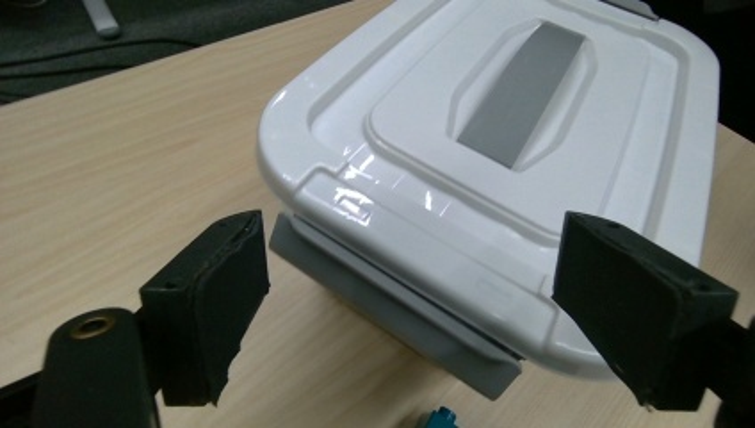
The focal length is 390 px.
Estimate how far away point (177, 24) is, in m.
1.416
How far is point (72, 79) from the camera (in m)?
1.191
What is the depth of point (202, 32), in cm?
140.5
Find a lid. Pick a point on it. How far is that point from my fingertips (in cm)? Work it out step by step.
Where the fingertips would meet: pixel (410, 239), depth: about 11.4 cm
Lid: pixel (492, 115), depth: about 17.3 cm
Ahead = object depth - fingertip depth = 17.3 - 11.4 = 5.9 cm
Right of the fingertips: about 4.2 cm
Down from the fingertips: about -5.2 cm
Distance = sqrt(ahead^2 + right^2 + down^2) = sqrt(5.9^2 + 4.2^2 + (-5.2)^2) = 8.9 cm
